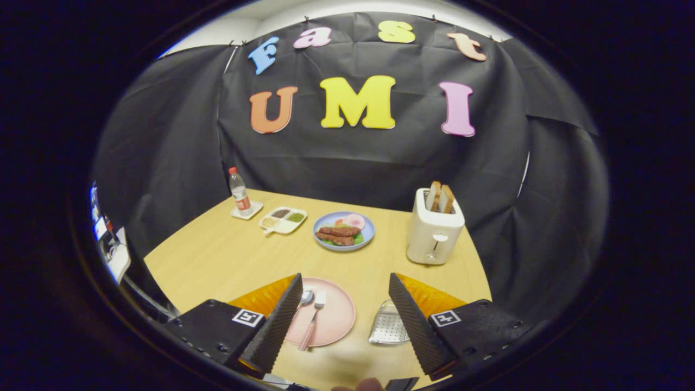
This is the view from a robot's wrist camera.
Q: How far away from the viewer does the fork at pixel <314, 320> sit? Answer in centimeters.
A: 26.0 centimeters.
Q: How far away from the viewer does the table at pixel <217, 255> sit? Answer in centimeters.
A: 40.0 centimeters.
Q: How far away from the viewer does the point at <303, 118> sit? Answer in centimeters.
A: 75.3 centimeters.
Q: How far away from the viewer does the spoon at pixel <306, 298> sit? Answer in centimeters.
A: 31.1 centimeters.
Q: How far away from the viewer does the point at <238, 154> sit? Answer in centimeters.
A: 89.2 centimeters.
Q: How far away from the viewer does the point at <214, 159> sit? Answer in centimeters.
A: 83.4 centimeters.
